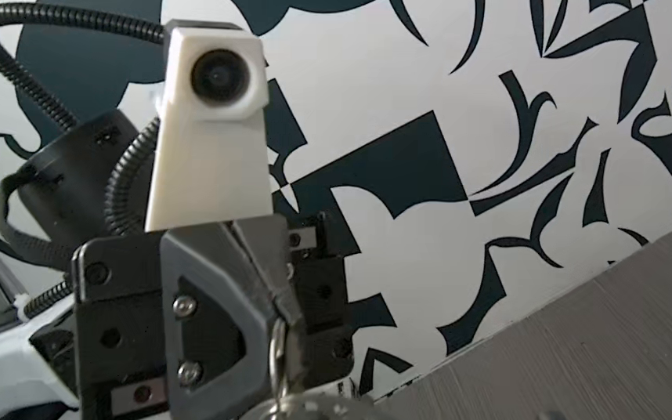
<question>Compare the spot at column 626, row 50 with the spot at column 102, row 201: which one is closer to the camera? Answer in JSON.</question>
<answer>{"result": "spot at column 102, row 201"}</answer>
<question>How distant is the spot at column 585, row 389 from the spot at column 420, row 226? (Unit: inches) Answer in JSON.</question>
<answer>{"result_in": 11.1}</answer>
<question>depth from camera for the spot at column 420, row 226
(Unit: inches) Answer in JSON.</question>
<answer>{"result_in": 29.1}</answer>
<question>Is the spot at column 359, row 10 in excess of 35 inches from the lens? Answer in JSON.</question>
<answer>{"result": false}</answer>
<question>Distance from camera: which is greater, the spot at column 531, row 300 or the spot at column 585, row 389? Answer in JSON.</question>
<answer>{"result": "spot at column 531, row 300"}</answer>
